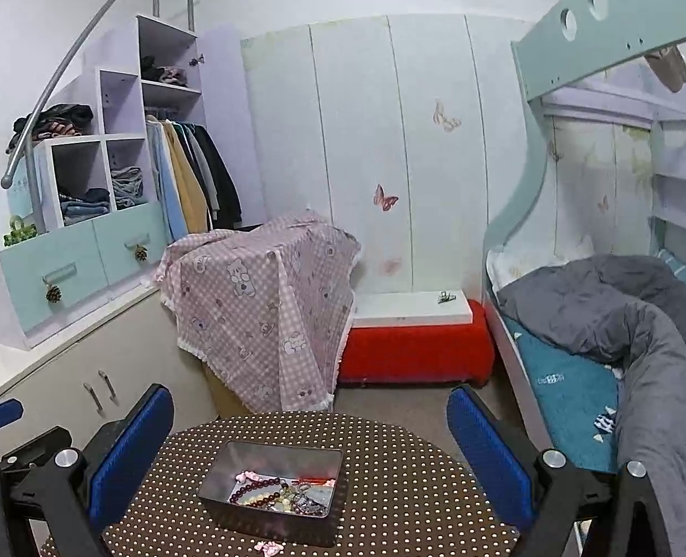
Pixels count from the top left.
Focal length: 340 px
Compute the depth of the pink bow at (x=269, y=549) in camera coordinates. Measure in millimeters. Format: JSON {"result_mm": 265}
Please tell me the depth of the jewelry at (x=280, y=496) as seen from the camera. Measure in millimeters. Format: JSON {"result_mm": 343}
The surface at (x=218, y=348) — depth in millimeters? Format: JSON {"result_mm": 1188}
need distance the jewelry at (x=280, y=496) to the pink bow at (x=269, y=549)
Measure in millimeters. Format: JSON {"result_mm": 80}
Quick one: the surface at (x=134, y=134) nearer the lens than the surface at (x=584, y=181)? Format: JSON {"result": true}
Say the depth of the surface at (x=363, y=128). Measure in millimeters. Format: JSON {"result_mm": 1548}
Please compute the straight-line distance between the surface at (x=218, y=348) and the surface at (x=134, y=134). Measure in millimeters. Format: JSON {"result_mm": 917}
